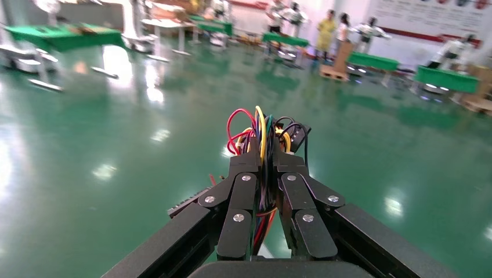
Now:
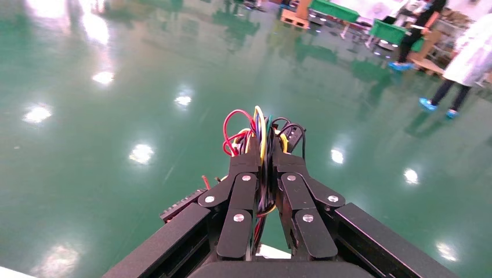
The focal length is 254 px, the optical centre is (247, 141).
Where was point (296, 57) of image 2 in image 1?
[337, 108]
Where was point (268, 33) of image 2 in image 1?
[308, 87]
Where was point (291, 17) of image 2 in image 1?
[329, 71]
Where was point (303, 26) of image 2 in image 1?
[342, 78]
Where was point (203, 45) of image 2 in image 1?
[248, 104]
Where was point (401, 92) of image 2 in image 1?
[460, 137]
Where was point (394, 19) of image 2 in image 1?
[439, 63]
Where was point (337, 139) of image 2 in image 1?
[389, 191]
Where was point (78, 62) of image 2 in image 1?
[142, 127]
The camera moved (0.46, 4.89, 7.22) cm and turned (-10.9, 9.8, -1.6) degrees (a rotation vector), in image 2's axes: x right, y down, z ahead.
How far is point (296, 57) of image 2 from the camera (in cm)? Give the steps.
Same point in image 1: (337, 108)
Lens distortion: small
Corrected for the turn = (337, 108) rotated by (10.9, -9.8, 1.6) degrees = (295, 62)
Disparity in y = 62 - 57 = 5 px, too small to triangulate
Depth: about 377.2 cm
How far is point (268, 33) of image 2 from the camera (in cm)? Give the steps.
Same point in image 1: (308, 87)
Lens distortion: small
Corrected for the turn = (308, 87) rotated by (10.9, -9.8, 1.6) degrees = (268, 37)
Disparity in y = 37 - 33 = 4 px, too small to triangulate
Depth: about 438.8 cm
